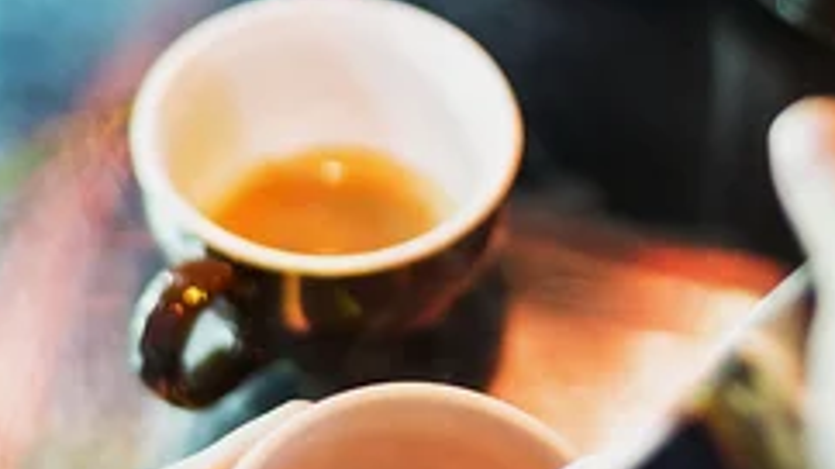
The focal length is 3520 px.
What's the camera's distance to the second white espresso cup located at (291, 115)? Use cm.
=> That's 83.2 cm.
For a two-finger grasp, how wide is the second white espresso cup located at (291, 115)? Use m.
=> Around 0.088 m across.
